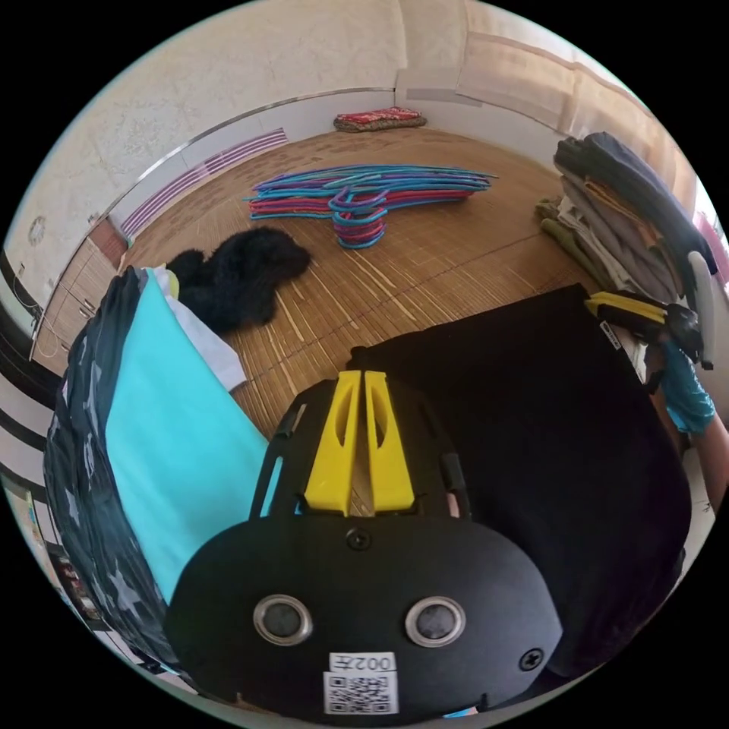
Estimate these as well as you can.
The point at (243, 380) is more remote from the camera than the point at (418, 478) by 13.7 centimeters.
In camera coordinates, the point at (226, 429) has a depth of 15.3 centimeters.
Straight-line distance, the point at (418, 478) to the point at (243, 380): 20.3 centimeters.
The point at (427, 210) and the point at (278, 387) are 40.2 centimeters apart.
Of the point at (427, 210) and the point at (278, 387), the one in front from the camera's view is the point at (278, 387).
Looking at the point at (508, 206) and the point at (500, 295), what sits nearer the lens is the point at (500, 295).
